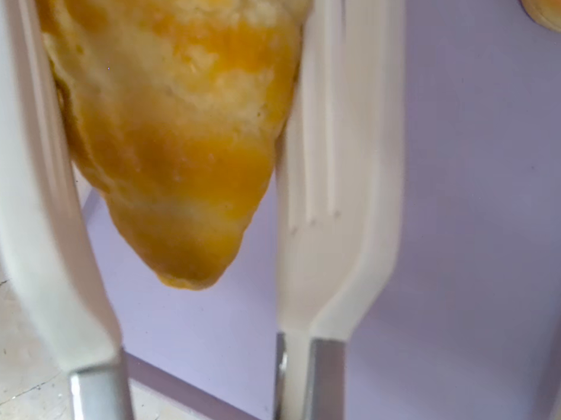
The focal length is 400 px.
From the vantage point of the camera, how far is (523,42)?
267 mm

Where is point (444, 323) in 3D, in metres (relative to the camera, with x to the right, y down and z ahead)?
(0.087, 0.059, 0.232)

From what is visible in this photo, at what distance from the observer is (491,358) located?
0.232 meters

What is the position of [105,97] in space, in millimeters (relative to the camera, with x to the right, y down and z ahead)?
(-34, -20, 73)

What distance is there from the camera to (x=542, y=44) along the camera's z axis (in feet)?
0.880

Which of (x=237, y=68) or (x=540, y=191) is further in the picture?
(x=540, y=191)

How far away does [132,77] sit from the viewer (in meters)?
0.074

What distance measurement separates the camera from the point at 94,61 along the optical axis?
0.234 feet

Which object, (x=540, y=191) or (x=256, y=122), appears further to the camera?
(x=540, y=191)

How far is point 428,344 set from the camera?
0.751 ft

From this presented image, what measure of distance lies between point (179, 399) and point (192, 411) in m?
0.011

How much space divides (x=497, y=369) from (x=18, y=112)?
0.833 ft

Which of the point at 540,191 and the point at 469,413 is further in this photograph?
the point at 540,191

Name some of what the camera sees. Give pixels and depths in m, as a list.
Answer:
- long golden croissant [176, 96]: 0.077 m

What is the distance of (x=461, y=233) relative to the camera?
24.2 centimetres

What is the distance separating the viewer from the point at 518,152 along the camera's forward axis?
254 millimetres

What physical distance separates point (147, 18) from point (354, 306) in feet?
0.194

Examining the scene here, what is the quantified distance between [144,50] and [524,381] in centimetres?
25.0
